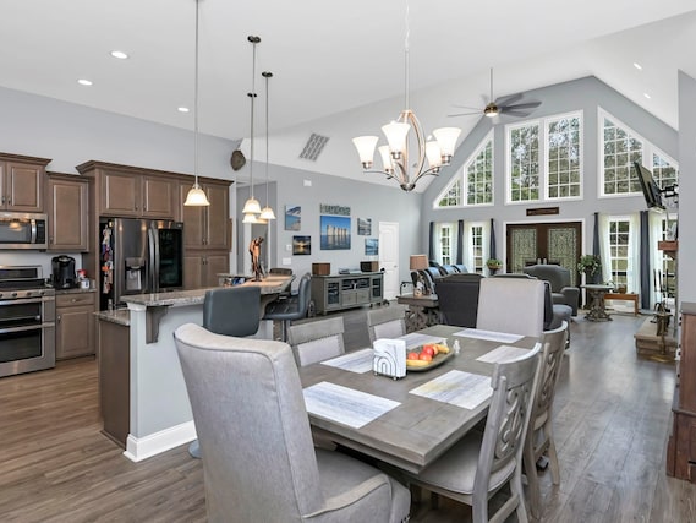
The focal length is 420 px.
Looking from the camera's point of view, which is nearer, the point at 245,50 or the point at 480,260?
the point at 245,50

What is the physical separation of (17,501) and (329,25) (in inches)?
147

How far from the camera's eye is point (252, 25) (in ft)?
10.9

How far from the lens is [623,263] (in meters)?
8.99

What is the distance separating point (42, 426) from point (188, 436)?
1.20 meters

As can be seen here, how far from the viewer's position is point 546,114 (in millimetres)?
9877

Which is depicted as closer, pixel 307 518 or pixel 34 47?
pixel 307 518

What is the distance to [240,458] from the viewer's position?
1255 mm

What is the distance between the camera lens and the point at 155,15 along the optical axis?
10.4ft

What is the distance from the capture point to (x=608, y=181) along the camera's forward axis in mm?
9145

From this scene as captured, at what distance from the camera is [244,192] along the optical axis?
9.00 m

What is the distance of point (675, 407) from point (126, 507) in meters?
3.15

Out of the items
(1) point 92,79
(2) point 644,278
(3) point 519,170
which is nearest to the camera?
(1) point 92,79

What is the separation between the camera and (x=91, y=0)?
298 centimetres

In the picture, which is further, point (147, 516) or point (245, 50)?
point (245, 50)

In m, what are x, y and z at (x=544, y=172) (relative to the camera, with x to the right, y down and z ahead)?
(4.72, -2.14, 9.95)

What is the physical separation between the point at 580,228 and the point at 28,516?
10.3 metres

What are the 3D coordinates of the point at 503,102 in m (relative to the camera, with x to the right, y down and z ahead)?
(2.67, -2.73, 7.13)

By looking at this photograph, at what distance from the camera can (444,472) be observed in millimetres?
1666

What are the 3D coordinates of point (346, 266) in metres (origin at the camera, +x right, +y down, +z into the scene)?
(-0.02, 0.11, 9.41)

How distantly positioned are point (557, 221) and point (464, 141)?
321cm

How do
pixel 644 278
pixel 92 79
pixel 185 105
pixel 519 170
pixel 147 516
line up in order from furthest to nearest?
pixel 519 170, pixel 644 278, pixel 185 105, pixel 92 79, pixel 147 516

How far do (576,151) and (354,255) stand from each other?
222 inches
